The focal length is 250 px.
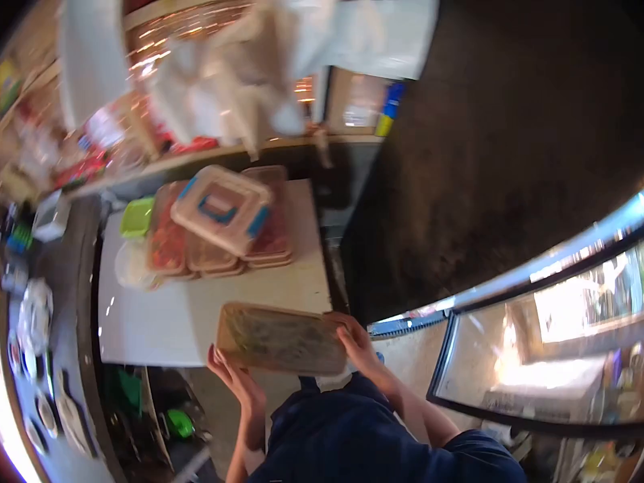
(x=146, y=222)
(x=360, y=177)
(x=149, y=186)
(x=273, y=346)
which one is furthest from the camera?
(x=360, y=177)

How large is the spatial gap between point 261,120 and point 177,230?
338mm

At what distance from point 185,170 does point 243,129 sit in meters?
0.34

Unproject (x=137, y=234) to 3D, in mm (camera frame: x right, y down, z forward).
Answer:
(-501, -21, 537)

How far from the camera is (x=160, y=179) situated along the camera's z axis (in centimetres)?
69.9

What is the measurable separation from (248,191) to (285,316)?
26.2cm

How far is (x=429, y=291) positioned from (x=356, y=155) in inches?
22.50

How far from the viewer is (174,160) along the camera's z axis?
66.0 centimetres

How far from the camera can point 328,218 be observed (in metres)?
1.45

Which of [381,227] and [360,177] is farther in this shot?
[360,177]

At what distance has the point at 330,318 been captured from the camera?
47.3 centimetres

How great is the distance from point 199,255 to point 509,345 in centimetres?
224.0

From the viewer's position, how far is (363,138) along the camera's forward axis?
752mm

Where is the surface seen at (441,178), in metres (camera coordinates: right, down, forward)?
(0.248, -0.133, 0.461)

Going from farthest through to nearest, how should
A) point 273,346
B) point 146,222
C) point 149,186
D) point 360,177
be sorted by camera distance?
point 360,177, point 149,186, point 146,222, point 273,346

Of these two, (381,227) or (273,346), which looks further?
(381,227)

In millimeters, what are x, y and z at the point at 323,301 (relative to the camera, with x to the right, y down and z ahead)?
(4, 164, 660)

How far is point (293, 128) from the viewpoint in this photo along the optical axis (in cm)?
57.0

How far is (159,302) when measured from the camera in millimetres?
552

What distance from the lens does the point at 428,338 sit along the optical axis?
143.1 cm

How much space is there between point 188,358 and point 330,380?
1.04m

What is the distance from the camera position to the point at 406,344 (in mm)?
1449
